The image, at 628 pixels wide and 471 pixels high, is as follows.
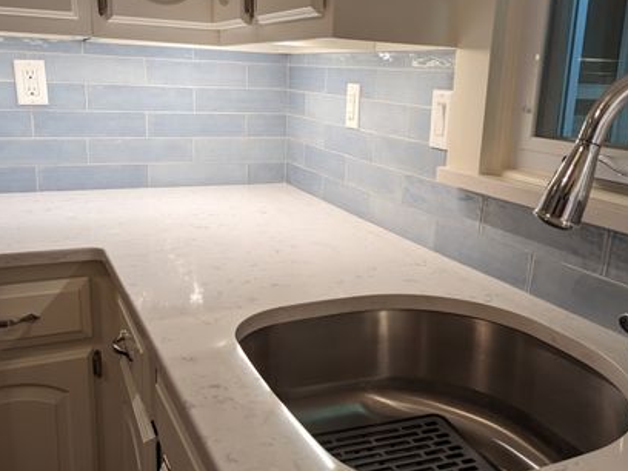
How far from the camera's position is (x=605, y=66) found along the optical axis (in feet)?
3.46

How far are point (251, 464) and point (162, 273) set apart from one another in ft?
2.10

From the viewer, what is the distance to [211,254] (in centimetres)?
133

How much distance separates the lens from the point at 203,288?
112 centimetres

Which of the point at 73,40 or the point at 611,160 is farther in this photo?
the point at 73,40

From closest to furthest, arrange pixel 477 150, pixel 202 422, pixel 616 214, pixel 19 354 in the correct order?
1. pixel 202 422
2. pixel 616 214
3. pixel 477 150
4. pixel 19 354

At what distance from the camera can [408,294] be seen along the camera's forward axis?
111cm

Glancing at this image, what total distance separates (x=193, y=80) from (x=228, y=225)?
2.03 ft

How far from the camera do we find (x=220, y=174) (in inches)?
82.6

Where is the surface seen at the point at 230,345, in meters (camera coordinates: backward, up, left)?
(-0.89, -0.15, 0.11)

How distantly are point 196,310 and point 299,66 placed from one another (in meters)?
1.19

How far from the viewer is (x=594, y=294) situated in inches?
38.9

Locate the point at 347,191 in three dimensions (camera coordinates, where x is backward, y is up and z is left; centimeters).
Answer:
(-177, 12, -9)

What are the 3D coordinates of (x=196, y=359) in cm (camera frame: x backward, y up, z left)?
(-85, -16, 15)

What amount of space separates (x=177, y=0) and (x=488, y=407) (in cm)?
118

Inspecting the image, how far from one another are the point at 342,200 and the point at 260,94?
0.51m

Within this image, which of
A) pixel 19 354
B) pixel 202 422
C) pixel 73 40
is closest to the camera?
pixel 202 422

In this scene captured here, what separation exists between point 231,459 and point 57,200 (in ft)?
4.46

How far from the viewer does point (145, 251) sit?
135cm

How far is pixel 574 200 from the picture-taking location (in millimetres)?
659

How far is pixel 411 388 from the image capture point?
1.13 metres

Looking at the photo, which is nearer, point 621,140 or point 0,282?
point 621,140

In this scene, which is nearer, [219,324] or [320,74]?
[219,324]
